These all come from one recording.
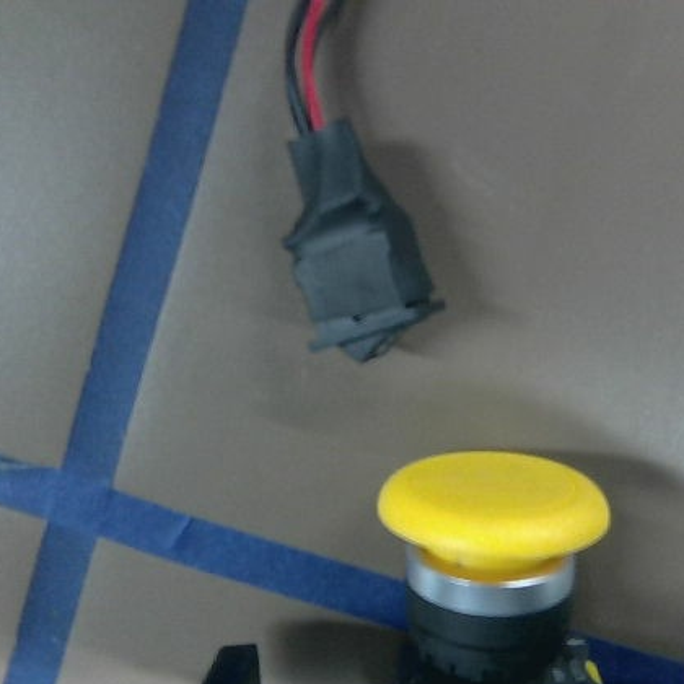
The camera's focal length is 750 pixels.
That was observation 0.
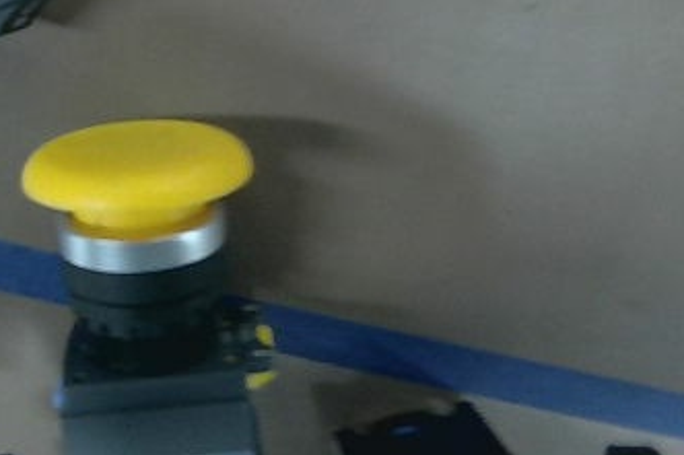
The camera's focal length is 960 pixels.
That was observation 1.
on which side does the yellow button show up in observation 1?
left
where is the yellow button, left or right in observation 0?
right
